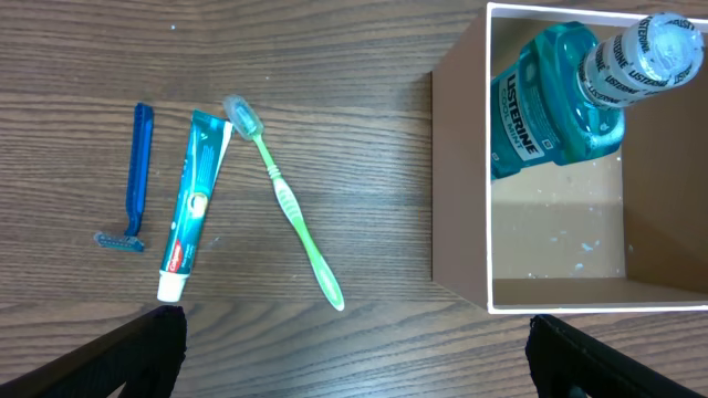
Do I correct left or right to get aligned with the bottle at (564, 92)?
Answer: right
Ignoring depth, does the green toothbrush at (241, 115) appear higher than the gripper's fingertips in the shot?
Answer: yes
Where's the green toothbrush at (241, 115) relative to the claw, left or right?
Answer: left
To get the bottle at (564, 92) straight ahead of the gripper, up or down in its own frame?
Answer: up
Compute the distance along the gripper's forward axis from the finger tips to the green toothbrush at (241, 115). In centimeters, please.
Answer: 20.0 centimeters
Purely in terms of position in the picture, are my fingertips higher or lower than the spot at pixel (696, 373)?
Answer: higher
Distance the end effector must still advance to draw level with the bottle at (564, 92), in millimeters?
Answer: 123 millimeters
